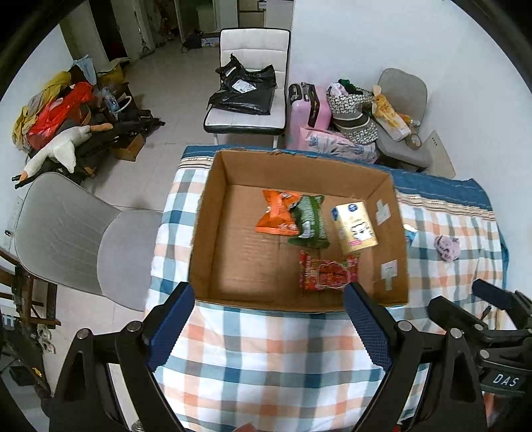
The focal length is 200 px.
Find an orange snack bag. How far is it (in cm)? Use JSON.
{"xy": [278, 221], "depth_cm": 34.9}
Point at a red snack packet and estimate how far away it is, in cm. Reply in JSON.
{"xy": [318, 275], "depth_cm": 32.3}
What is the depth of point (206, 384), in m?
0.263
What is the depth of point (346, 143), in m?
0.980
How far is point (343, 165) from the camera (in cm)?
33.5
